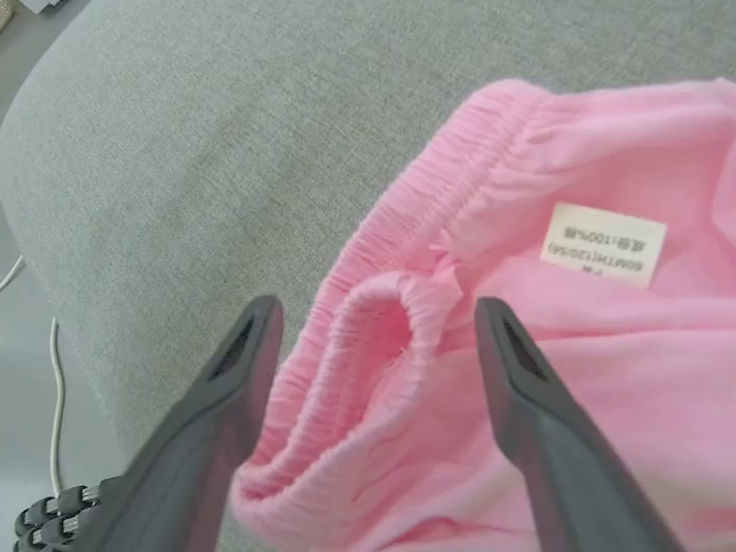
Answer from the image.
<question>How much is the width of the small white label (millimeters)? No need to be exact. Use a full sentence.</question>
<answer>The width of the small white label is 15 millimeters.</answer>
